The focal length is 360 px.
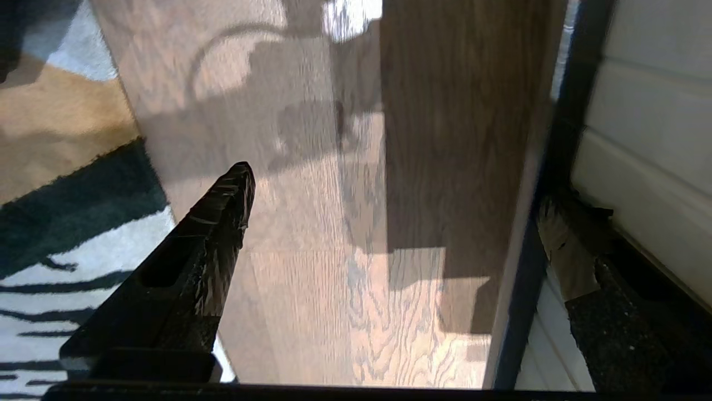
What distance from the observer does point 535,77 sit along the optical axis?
14.36 inches

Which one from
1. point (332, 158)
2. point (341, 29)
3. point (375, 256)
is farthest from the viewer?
point (375, 256)

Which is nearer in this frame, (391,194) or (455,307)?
(391,194)

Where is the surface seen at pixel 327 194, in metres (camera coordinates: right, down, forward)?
(-0.037, -0.010, 0.440)

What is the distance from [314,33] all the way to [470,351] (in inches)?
20.53

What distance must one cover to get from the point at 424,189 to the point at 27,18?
437mm

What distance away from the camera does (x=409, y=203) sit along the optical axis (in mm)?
444

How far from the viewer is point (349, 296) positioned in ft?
1.721

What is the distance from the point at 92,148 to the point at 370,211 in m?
0.330

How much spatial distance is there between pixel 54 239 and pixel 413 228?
0.469m

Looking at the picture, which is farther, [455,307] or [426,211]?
[455,307]

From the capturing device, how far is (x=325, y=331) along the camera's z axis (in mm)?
563

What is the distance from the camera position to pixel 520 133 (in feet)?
1.298

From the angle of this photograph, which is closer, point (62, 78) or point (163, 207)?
point (62, 78)

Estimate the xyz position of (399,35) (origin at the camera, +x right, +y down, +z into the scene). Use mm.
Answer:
(41, -163, 349)

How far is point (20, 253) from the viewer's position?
47.4 centimetres

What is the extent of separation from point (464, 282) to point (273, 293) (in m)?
0.276

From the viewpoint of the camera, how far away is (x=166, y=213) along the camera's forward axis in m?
0.451

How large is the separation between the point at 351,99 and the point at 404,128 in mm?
66

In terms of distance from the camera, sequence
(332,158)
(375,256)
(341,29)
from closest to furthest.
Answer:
(341,29) < (332,158) < (375,256)

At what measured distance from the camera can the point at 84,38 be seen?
35.2 centimetres

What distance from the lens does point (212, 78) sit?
373mm

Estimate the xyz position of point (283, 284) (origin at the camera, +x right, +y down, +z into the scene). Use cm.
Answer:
(-10.5, 11.8, 51.4)
